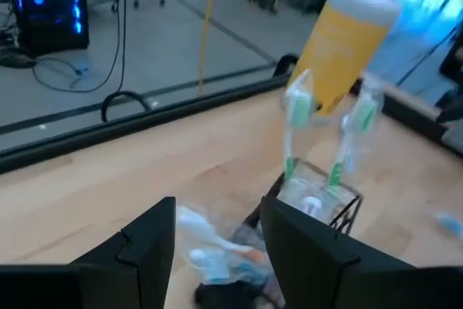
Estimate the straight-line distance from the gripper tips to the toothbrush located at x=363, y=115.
7 in
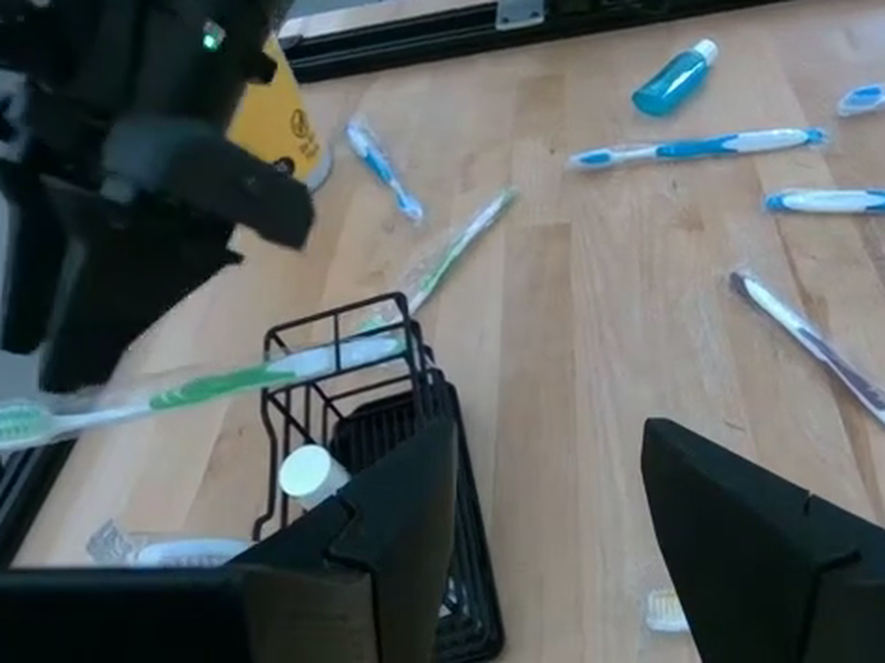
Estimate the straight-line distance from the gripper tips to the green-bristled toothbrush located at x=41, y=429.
8 in
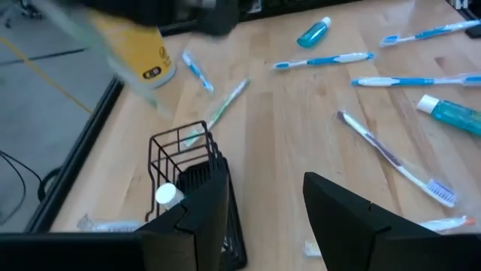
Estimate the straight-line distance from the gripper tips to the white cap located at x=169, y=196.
6 in
